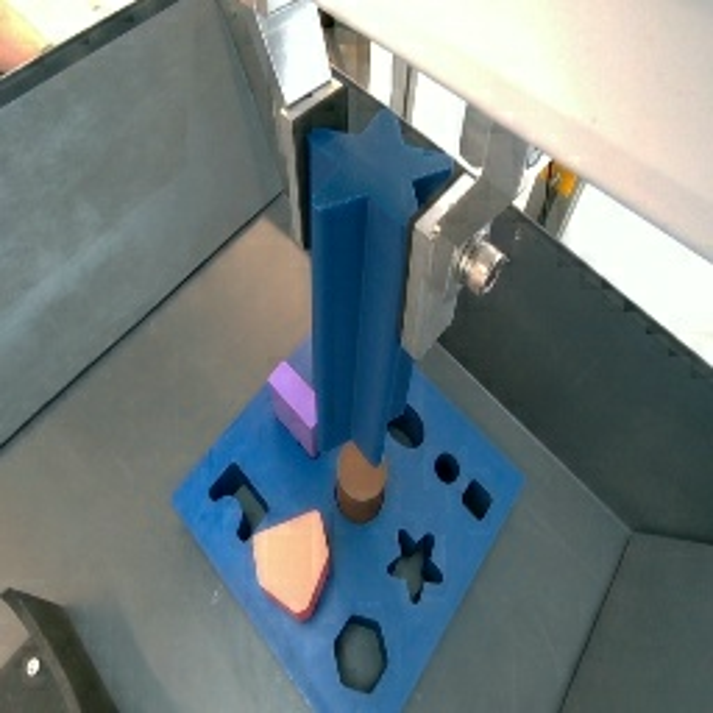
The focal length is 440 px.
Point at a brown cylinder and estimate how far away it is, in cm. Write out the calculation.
Position in the image: (360, 483)
Edges: (338, 483), (382, 483)
Size in pixels = 382 - 338 = 44 px
Physical size ≈ 3.5 cm
Distance from the camera = focal length · physical size / size in pixels = 440 · 3.5 / 44 = 35.0 cm
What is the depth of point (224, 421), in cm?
46.7
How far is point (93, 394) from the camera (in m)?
0.48
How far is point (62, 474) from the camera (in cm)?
44.0
